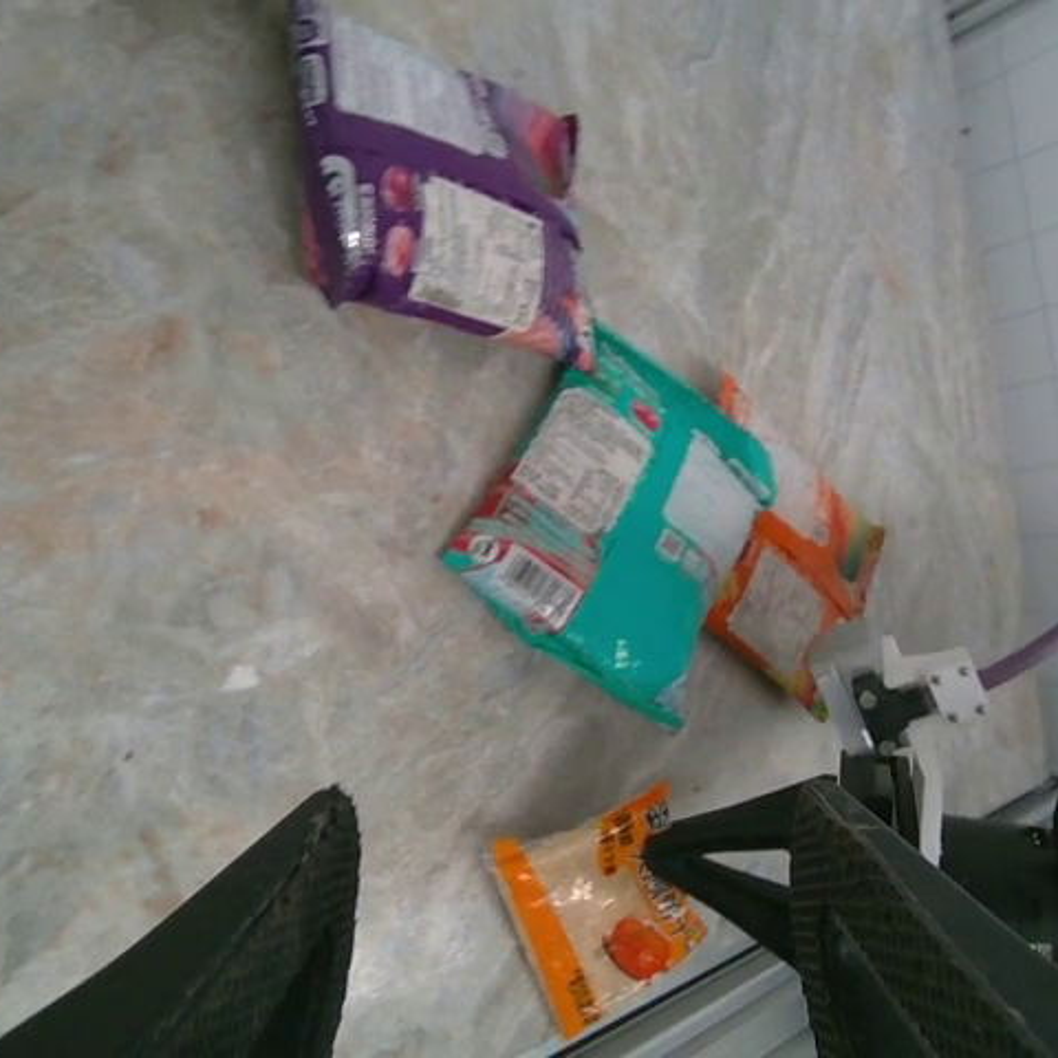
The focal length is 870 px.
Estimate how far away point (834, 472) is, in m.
0.558
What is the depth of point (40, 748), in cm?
25.1
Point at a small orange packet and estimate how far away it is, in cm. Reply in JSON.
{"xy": [578, 929], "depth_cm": 35.0}
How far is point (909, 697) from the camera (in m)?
0.297
